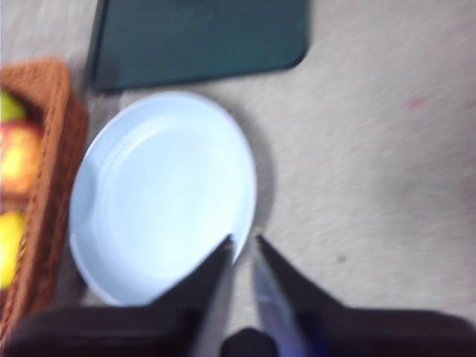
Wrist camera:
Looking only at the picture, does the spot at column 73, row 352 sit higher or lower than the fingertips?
Lower.

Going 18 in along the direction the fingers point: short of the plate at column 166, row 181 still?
No.

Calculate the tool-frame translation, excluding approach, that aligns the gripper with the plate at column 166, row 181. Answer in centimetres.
Left by 7.7 cm; down by 5.1 cm.

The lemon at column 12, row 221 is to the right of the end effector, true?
No.

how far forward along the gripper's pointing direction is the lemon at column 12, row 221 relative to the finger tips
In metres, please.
0.182 m.

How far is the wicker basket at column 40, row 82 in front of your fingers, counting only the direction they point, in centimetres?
27.4 cm.

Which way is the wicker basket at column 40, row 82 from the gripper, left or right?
Left.

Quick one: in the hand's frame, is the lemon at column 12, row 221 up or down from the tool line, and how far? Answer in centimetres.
Down by 8.4 cm.

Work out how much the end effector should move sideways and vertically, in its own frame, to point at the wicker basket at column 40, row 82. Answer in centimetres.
Left by 22.1 cm; up by 3.6 cm.

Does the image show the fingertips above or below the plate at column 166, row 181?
Below.

